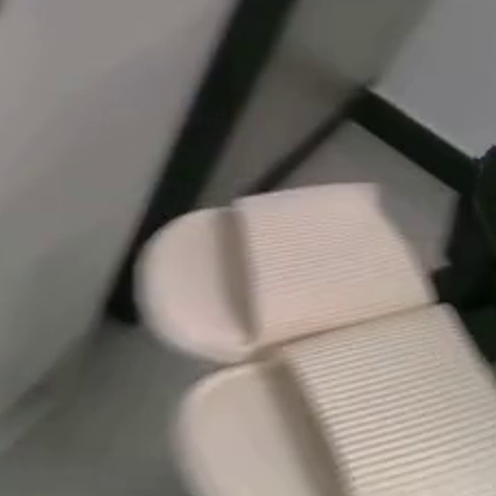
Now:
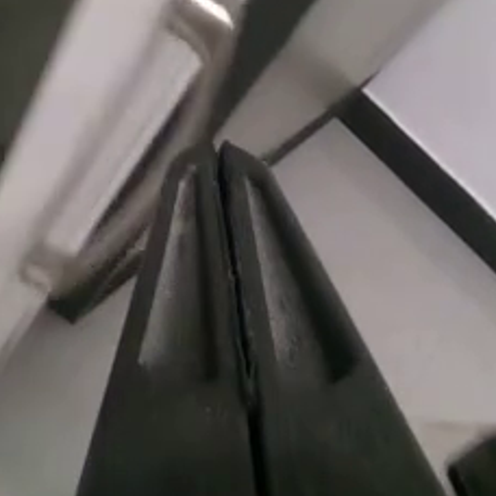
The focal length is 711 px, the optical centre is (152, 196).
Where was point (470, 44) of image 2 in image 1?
[466, 27]
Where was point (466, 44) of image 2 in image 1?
[462, 27]
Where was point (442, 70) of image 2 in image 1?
[445, 55]
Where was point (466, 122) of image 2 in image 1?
[476, 100]
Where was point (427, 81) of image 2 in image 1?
[433, 68]
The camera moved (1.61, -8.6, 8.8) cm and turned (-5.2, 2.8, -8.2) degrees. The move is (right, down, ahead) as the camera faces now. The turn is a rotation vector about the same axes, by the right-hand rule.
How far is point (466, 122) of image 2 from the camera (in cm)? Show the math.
Same point in image 1: (476, 100)
Lens distortion: small
With the camera's turn undone = (476, 100) rotated by (5.2, -2.8, 8.2) degrees = (454, 81)
Shift in y = 81 - 122 = -41 px
Pixels from centre = 81 - 196 = -115 px
Depth = (focal length * move down - pixels from centre * move ahead) / shift = (711 * (-8.6) - (-115) * 8.8) / (-41) = (-6114.6 - (-1012)) / (-41) = -5102.6 / (-41) = 124.5 cm
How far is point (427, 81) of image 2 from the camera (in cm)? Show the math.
Same point in image 1: (433, 68)
Lens distortion: small
With the camera's turn undone = (433, 68) rotated by (5.2, -2.8, 8.2) degrees = (418, 43)
Shift in y = 43 - 81 = -38 px
Pixels from centre = 43 - 196 = -153 px
Depth = (focal length * move down - pixels from centre * move ahead) / shift = (711 * (-8.6) - (-153) * 8.8) / (-38) = (-6114.6 - (-1346.4)) / (-38) = -4768.2 / (-38) = 125.5 cm
